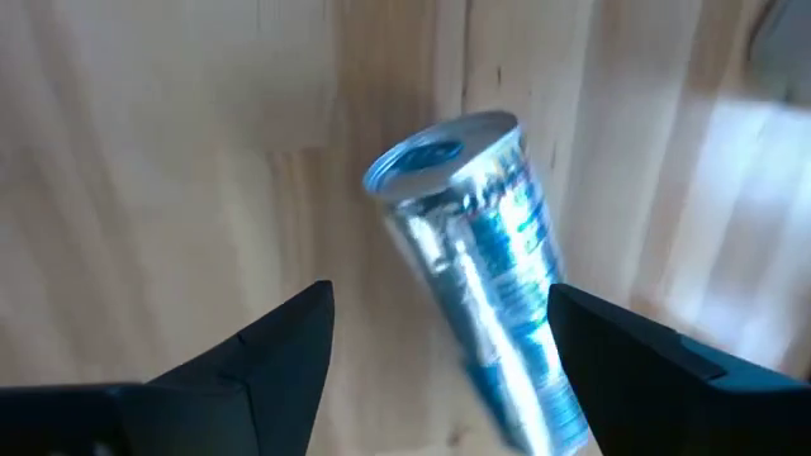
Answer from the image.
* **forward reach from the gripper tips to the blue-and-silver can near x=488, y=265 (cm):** 1
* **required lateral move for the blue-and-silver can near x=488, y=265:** right
